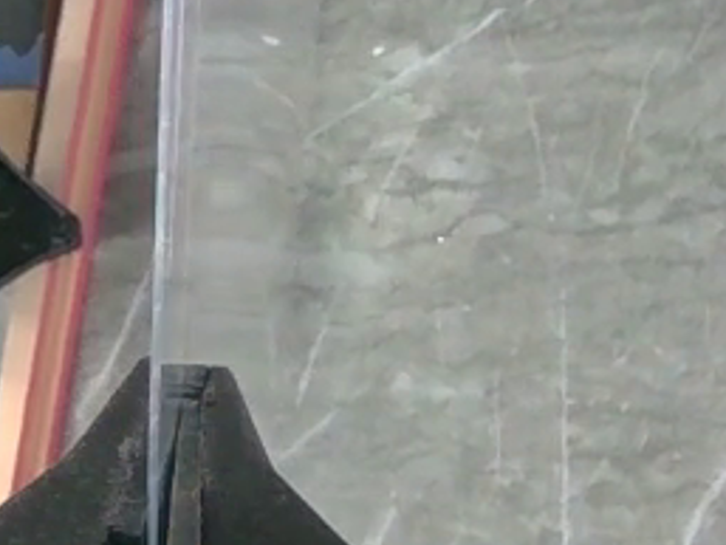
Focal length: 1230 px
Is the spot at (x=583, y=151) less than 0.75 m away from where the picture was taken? yes
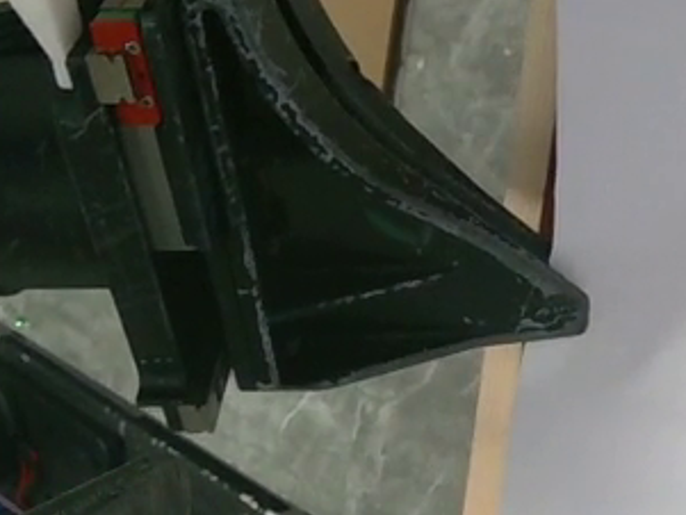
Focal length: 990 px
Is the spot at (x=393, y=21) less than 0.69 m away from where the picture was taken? yes
